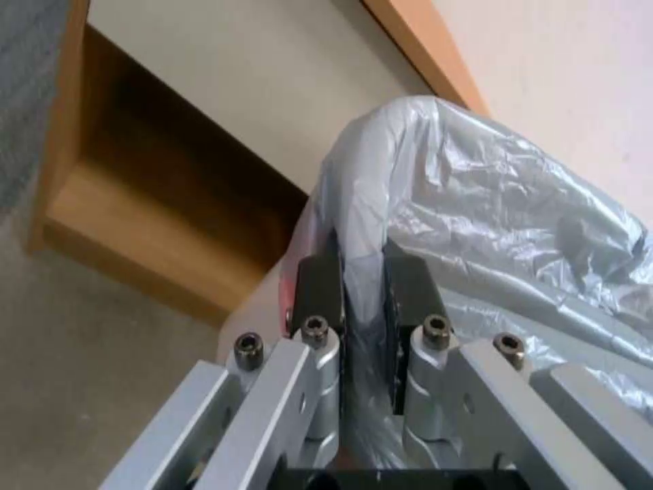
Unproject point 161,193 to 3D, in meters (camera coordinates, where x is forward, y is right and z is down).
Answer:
(0.495, -0.246, -0.057)

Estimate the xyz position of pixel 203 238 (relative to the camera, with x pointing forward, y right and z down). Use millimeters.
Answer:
(512, -190, -7)

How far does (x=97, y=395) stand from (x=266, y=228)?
12.49 inches

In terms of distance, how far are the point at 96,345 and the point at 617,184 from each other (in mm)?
1135

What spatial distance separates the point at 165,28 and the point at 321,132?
143 mm

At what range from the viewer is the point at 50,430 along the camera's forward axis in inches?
14.03

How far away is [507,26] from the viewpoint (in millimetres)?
610

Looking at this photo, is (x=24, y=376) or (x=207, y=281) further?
(x=207, y=281)

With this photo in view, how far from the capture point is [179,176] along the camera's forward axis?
20.89 inches

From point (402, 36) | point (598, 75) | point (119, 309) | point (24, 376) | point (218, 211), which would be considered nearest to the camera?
point (402, 36)

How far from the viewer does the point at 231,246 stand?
54.4cm

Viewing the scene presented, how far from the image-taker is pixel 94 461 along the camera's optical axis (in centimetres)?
37.0

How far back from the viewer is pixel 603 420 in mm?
69

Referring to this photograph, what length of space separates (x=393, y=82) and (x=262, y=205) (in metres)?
0.395

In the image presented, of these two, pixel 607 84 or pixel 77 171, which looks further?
pixel 607 84

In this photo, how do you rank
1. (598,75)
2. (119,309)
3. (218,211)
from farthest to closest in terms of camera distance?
(598,75) > (218,211) > (119,309)

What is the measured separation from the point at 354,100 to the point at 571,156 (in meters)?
0.742

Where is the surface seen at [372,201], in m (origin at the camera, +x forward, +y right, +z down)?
(0.116, 0.016, -0.011)

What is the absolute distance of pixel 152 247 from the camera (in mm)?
450

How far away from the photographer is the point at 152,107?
0.549 m

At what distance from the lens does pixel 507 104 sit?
70.2 centimetres

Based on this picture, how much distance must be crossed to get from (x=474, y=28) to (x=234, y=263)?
0.536 meters

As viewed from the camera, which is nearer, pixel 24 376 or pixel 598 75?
pixel 24 376
